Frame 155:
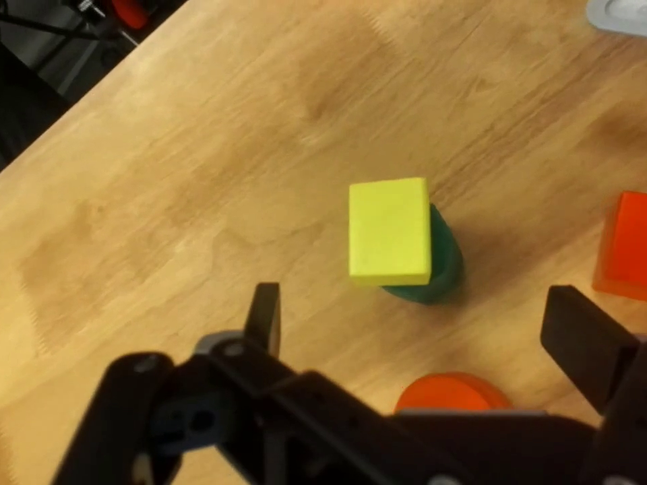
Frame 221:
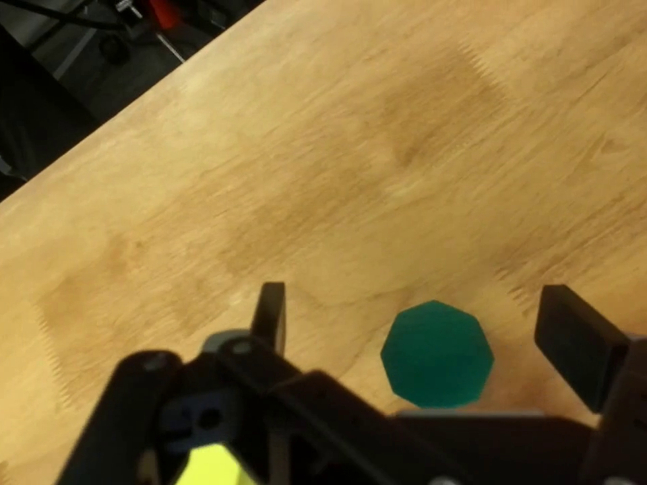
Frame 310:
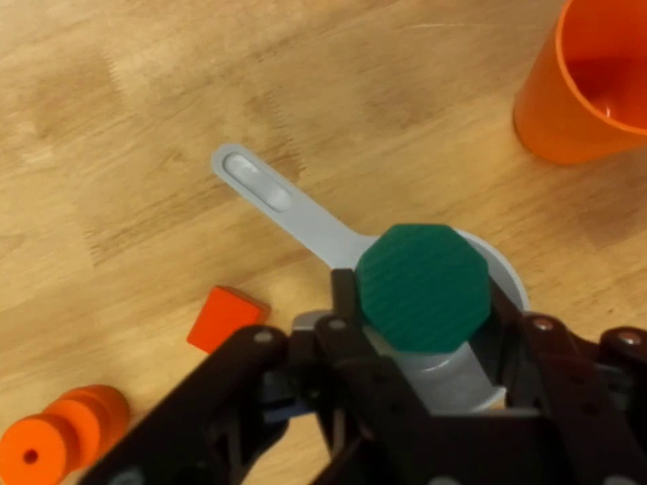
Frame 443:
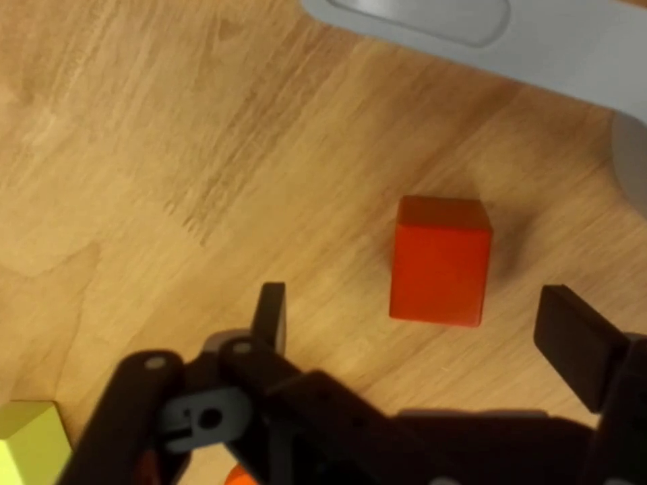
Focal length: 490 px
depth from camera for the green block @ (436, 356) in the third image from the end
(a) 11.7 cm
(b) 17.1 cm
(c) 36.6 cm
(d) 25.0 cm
(b)

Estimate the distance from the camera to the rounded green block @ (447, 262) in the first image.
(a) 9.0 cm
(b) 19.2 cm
(b)

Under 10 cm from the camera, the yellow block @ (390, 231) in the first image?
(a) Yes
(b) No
(b)

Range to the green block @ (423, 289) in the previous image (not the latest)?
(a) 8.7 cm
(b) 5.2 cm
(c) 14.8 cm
(c)

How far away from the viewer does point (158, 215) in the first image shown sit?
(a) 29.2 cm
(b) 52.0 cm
(a)

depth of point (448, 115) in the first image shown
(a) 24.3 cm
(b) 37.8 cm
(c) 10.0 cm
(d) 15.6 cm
(a)

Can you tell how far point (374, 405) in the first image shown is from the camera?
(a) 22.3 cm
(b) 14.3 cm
(a)

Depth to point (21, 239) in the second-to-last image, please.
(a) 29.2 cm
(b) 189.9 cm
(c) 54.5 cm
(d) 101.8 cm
(a)

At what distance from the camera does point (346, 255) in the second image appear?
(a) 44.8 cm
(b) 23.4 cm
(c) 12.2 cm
(b)

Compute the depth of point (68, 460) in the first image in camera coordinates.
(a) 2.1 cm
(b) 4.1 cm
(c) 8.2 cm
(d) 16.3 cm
(c)

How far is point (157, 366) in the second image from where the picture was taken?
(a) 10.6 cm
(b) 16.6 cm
(a)

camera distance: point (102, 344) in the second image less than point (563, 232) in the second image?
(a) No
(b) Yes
(a)

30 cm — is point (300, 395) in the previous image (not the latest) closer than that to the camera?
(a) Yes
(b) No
(a)

